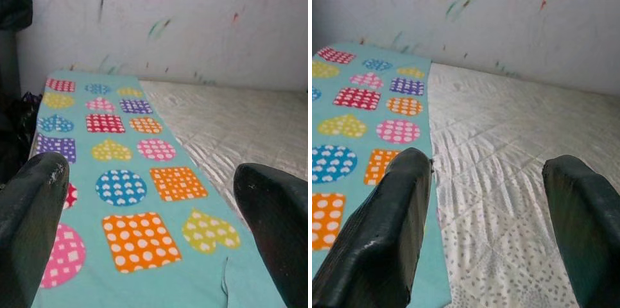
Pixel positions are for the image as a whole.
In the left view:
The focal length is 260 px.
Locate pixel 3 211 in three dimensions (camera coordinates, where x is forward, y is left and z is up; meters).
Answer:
(0.060, 0.036, -0.014)

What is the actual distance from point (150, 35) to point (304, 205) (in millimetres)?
1480

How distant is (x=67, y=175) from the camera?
10.0 centimetres

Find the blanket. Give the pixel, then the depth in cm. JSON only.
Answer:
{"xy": [121, 186], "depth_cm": 67.2}

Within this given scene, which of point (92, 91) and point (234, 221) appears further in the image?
point (92, 91)

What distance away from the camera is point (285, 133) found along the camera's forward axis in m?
1.185

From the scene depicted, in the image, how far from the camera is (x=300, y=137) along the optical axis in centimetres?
118.2

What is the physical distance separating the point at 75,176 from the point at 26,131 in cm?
45.8

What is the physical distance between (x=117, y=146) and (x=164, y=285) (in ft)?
1.544

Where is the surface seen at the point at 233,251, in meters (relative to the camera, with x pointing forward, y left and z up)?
(0.559, -0.166, -0.205)

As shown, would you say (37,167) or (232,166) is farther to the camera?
(232,166)

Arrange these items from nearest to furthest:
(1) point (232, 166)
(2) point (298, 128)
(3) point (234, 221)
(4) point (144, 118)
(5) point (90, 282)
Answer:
(5) point (90, 282) < (3) point (234, 221) < (1) point (232, 166) < (4) point (144, 118) < (2) point (298, 128)

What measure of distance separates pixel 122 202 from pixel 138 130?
0.381 metres

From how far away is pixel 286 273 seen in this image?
0.242 feet

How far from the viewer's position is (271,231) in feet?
0.263

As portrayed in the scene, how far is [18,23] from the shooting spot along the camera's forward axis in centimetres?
89.8

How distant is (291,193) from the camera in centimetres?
7.4

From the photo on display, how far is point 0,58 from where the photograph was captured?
928 millimetres
